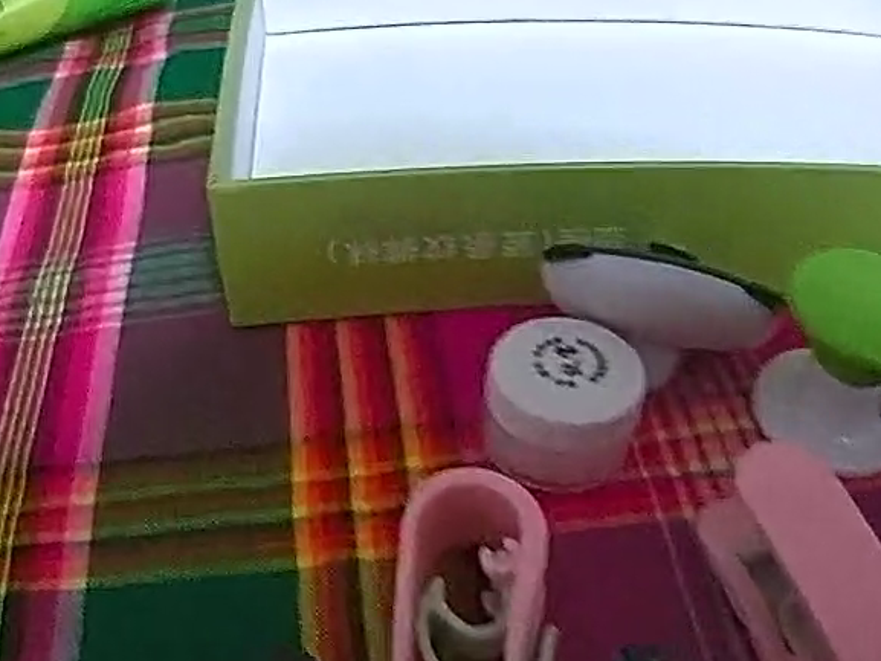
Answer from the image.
Query: How wide must the gripper open to fit around the small white jar at (568, 383)? Roughly is fine.
Result: The small white jar at (568, 383) is approximately 1 in in width.
Query: I need to know which is nearer the camera, the pink clip at (840, 632) or the small white jar at (568, 383).
Result: Between the pink clip at (840, 632) and the small white jar at (568, 383), the one that comes first in depth is the pink clip.
Query: How far into the scene is the shallow green-and-white box at (442, 101), counting from the camera? Roughly is fine.
Result: The shallow green-and-white box at (442, 101) has a depth from the camera of 10 in.
